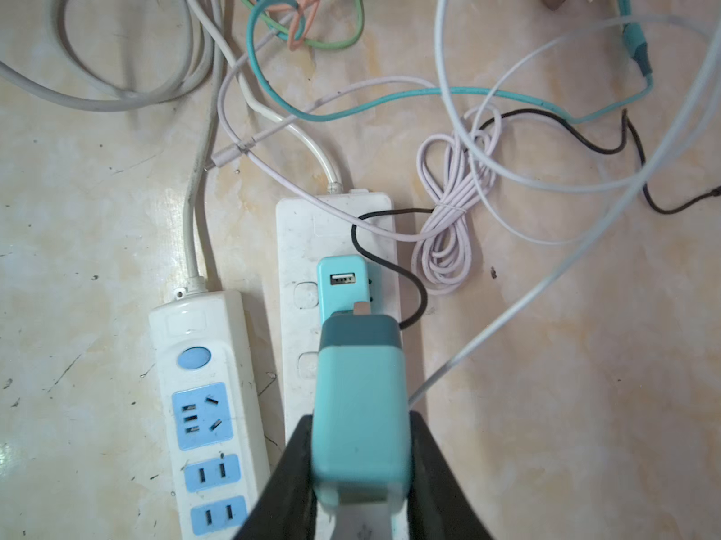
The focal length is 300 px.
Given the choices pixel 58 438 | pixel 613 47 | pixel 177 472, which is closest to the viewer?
pixel 177 472

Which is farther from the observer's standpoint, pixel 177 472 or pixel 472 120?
pixel 472 120

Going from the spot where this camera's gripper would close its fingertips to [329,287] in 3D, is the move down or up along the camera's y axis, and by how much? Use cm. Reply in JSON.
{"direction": "up", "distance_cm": 3.9}

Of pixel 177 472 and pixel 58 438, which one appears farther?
pixel 58 438

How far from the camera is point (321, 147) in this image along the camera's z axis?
22.6 cm

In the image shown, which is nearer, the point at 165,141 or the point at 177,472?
the point at 177,472

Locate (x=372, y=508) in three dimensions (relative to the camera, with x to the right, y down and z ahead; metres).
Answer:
(0.003, 0.053, 0.075)

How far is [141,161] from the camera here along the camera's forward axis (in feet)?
0.73

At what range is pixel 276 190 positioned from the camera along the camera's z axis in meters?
0.23

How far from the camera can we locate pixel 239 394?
19.5 cm

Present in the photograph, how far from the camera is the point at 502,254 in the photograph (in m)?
0.23

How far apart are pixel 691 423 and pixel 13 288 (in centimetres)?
51.0

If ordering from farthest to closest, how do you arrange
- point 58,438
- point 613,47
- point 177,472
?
point 613,47, point 58,438, point 177,472

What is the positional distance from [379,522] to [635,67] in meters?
0.34

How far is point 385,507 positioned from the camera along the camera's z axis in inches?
2.93

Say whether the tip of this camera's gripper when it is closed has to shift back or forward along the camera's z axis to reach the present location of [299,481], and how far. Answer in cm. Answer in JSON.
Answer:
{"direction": "back", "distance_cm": 2.5}

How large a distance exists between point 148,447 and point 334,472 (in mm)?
218

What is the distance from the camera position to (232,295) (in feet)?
0.69

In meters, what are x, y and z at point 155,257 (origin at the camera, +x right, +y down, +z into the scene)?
(-0.151, -0.009, 0.223)

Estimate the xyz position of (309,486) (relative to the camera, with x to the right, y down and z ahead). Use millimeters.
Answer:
(-13, 51, 78)

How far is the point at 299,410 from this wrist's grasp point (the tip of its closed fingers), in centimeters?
11.1

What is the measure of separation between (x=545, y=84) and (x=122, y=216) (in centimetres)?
34.0

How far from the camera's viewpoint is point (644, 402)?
234mm

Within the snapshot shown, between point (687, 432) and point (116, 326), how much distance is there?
0.43 meters

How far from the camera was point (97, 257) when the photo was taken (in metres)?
0.22

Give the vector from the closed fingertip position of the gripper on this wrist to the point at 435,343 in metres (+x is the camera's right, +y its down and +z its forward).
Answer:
(0.057, 0.004, 0.133)

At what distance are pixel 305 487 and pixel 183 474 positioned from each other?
0.548 feet
